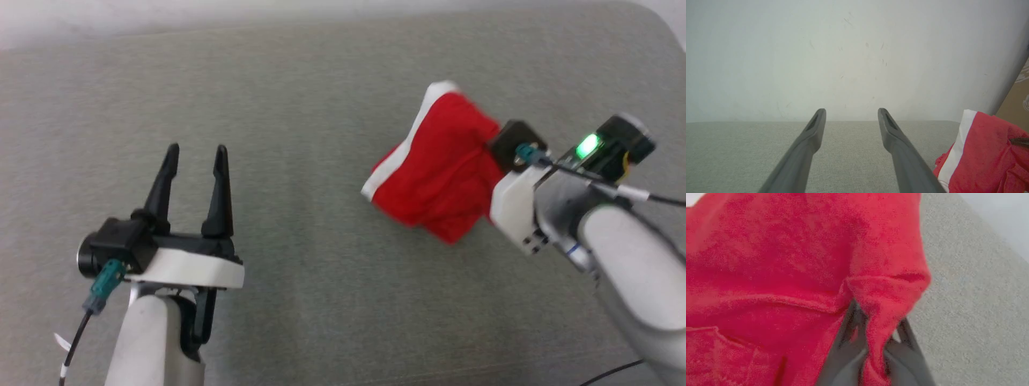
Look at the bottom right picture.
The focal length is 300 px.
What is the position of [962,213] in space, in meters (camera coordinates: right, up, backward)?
(0.121, 0.089, -0.334)

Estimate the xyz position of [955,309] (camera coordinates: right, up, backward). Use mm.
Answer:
(91, -18, -270)

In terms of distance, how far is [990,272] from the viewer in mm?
310

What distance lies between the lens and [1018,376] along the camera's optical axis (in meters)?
0.269

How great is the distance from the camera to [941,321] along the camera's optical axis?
0.259 m

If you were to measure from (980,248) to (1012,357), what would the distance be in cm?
12.1

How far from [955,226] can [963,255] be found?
3.7 cm

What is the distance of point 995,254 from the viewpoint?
0.326 metres

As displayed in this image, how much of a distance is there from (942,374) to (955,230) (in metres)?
0.160

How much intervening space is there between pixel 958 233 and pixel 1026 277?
0.329 feet

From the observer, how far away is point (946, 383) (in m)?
0.238

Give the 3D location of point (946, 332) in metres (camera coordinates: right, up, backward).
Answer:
(0.078, -0.037, -0.257)

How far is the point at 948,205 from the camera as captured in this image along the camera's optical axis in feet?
1.083

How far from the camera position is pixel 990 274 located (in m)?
0.309

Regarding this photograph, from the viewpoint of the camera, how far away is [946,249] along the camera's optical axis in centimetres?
29.9

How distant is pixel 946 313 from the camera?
0.264 metres
